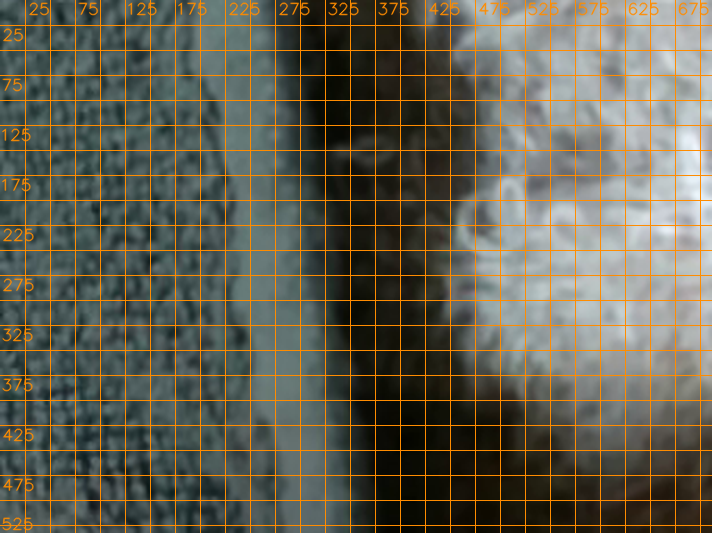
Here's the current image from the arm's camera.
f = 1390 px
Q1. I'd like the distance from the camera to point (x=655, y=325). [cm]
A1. Approx. 10.3 cm

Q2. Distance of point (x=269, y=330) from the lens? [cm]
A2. Approx. 11.0 cm

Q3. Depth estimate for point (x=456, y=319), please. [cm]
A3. Approx. 11.3 cm

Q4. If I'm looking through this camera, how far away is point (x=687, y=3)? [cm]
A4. Approx. 9.7 cm

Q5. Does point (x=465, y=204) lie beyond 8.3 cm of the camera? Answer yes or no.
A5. Yes

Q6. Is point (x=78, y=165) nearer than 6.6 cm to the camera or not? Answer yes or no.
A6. No

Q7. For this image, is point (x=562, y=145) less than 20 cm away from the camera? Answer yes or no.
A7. Yes

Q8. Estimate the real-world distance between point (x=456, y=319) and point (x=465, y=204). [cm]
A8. Approx. 1.0 cm

